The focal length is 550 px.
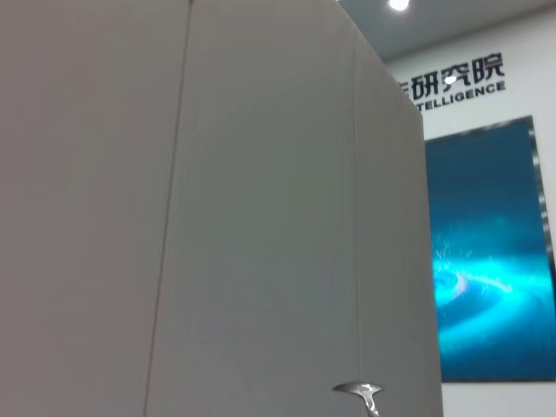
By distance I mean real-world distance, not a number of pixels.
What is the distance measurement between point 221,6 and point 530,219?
12.731ft

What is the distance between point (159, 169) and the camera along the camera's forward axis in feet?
1.676

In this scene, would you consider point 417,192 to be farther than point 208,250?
Yes

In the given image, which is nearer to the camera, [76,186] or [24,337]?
[24,337]

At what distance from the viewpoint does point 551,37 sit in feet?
13.346

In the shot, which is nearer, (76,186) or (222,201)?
(76,186)

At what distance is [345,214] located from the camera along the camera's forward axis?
811 mm

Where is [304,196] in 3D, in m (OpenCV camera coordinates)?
(0.035, -0.016, 0.723)

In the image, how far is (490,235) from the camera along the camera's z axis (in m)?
4.150

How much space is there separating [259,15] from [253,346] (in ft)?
1.335

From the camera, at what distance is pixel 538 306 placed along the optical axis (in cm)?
390.6

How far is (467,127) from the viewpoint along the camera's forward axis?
4.330 metres

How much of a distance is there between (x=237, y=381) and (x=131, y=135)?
0.266 m

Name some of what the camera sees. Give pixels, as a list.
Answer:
- blue spoon (362, 387)

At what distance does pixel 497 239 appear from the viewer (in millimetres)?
4116

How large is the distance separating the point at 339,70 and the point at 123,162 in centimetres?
49.3

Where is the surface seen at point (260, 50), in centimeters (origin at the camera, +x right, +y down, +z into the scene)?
(-2.2, -19.8, 68.7)

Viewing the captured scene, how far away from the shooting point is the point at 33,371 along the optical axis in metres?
0.380
